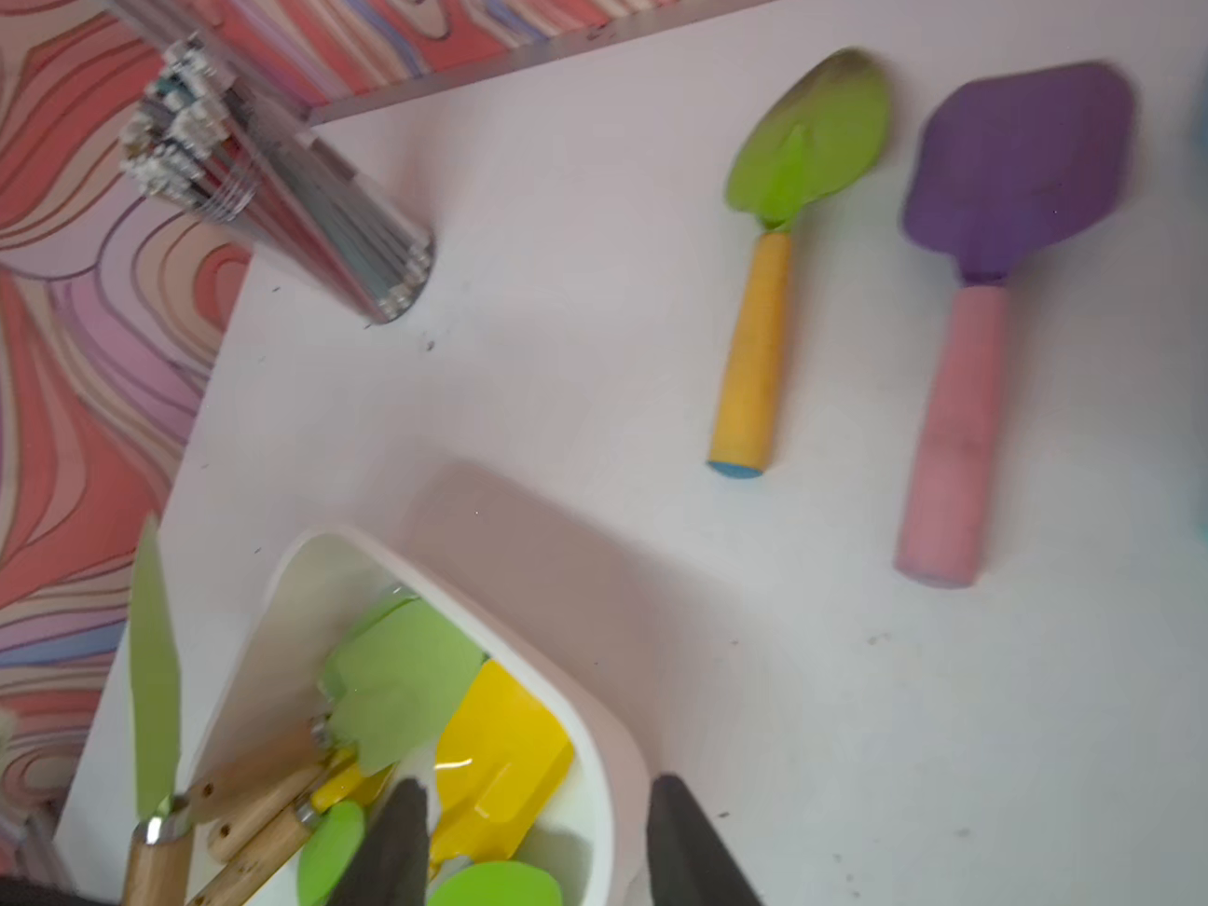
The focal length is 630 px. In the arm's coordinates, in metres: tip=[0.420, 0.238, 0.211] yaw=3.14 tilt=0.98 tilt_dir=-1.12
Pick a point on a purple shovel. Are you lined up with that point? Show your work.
Purple shovel: at (1026, 140)
Where the gripper would land if lowered vertically: (805, 762)
Gap right in the picture: about 0.118 m
Gap up in the picture: about 0.207 m
Picture right, in the arm's axes = (cos(yaw), sin(yaw)) = (cos(3.14), sin(3.14)) = (-1.000, 0.002)
Picture up, in the arm's axes = (-sin(yaw), cos(yaw)) = (-0.002, -1.000)
Move = gap right * picture right + gap up * picture up = 0.118 * (-1.000, 0.002) + 0.207 * (-0.002, -1.000) = (-0.118, -0.207) m
Target = tip + move = (0.420, 0.238) + (-0.118, -0.207) = (0.302, 0.031) m
Distance to move = sqrt((-0.118)^2 + (-0.207)^2) = 0.238 m
Lined up (within 0.02 m)? 0.238 >= 0.02, so no
